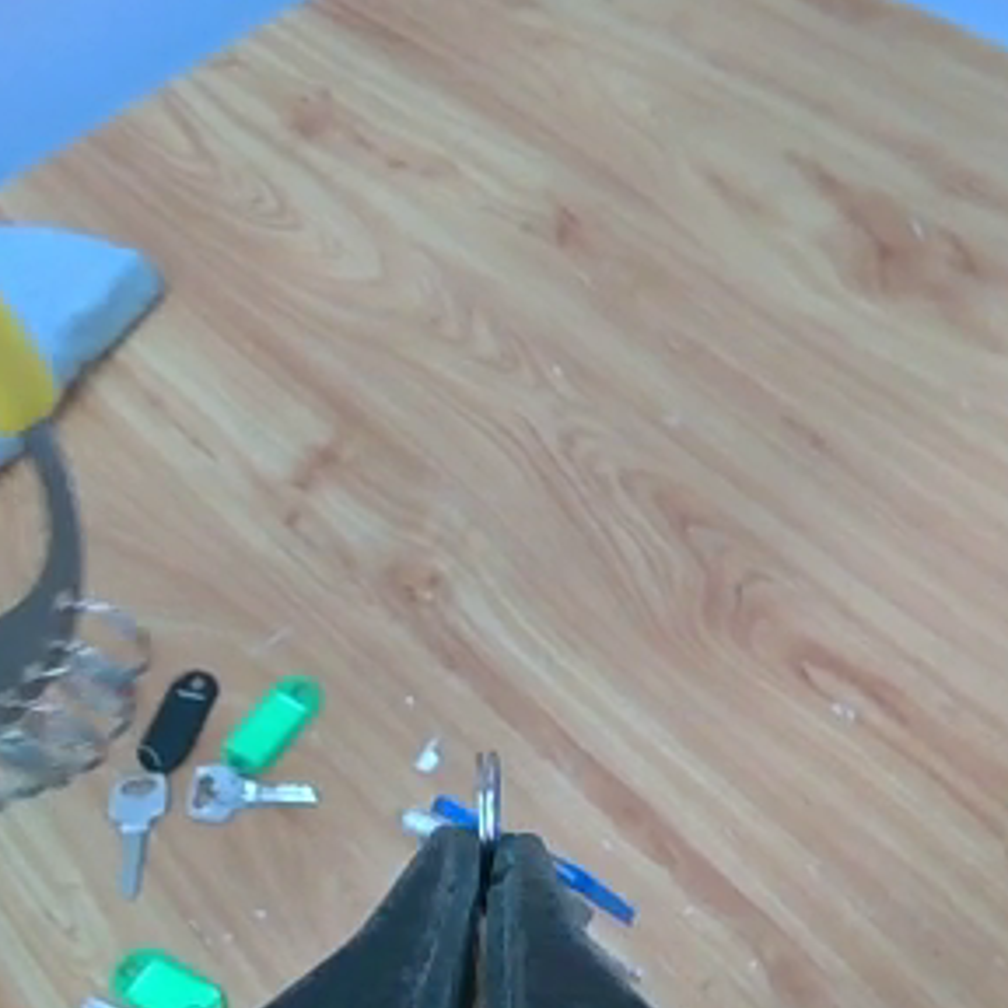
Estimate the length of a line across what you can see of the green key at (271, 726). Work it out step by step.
Real size: about 4.6 cm
Endpoints: (231, 767), (313, 685)
Apparent size = sqrt((313 - 231)^2 + (767 - 685)^2) = 116 px
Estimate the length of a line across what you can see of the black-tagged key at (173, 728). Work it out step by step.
Real size: about 4.5 cm
Endpoints: (152, 768), (205, 673)
Apparent size = sqrt((205 - 152)^2 + (768 - 673)^2) = 109 px
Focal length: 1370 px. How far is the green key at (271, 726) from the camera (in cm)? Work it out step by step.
Distance from the camera = focal length * real size / apparent size = 1370 * 4.6 / 116 = 54.3 cm
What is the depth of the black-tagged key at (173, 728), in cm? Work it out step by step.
Distance from the camera = focal length * real size / apparent size = 1370 * 4.5 / 109 = 56.6 cm
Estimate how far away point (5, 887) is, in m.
0.530
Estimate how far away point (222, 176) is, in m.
0.749
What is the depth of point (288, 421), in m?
0.642
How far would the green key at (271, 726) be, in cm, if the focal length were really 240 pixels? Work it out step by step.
Distance from the camera = focal length * real size / apparent size = 240 * 4.6 / 116 = 9.5 cm
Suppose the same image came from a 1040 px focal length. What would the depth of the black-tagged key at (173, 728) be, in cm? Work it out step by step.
Distance from the camera = focal length * real size / apparent size = 1040 * 4.5 / 109 = 42.9 cm
